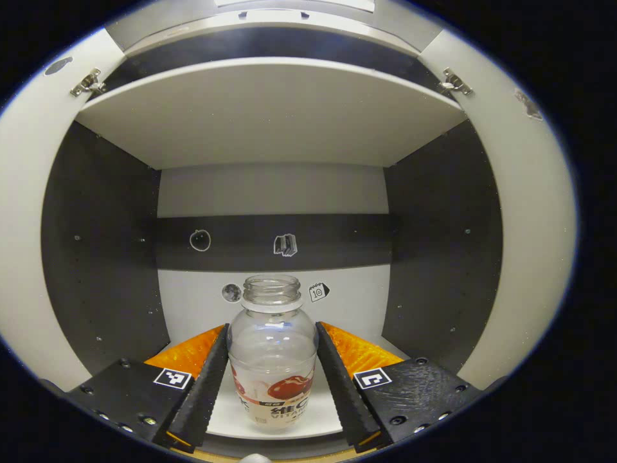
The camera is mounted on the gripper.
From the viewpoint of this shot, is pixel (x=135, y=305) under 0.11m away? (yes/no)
No.
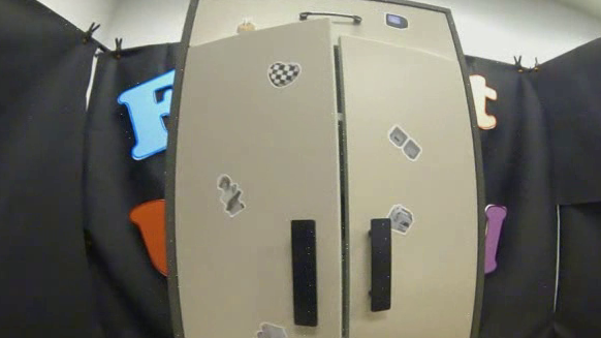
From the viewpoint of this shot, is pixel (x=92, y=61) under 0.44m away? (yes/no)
No.
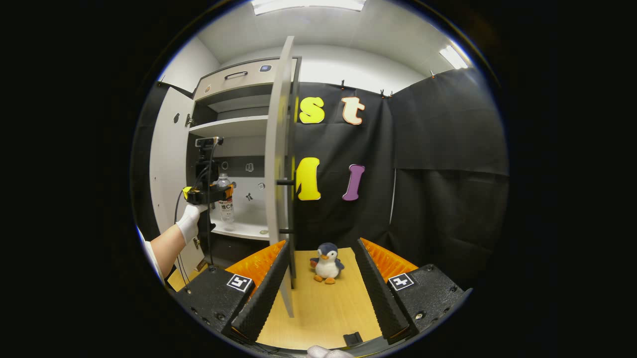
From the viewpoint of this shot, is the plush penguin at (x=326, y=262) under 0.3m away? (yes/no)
No.
